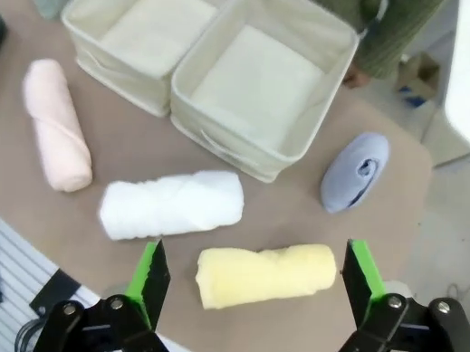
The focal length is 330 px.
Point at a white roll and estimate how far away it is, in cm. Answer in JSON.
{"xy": [203, 201], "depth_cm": 47.7}
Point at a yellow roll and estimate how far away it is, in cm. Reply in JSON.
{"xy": [235, 276], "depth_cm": 45.8}
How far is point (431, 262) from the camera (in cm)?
165.8
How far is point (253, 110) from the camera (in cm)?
60.6
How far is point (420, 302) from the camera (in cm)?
158.1
